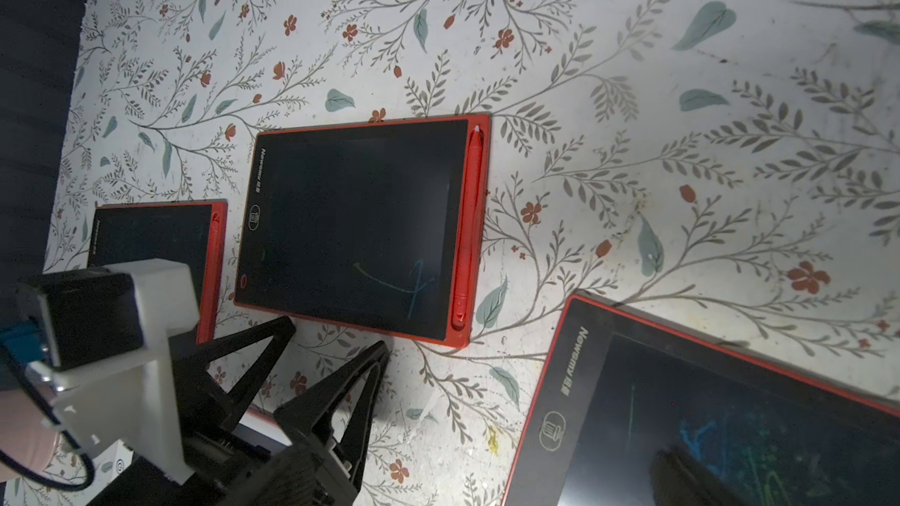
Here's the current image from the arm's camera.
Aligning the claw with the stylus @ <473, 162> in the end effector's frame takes 12 mm to the left and 40 mm up.
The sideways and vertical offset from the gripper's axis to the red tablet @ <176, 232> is 304 mm to the left and 38 mm down.
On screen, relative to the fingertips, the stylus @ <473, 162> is higher.
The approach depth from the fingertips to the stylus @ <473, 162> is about 174 mm.
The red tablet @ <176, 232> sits 341 mm from the camera.
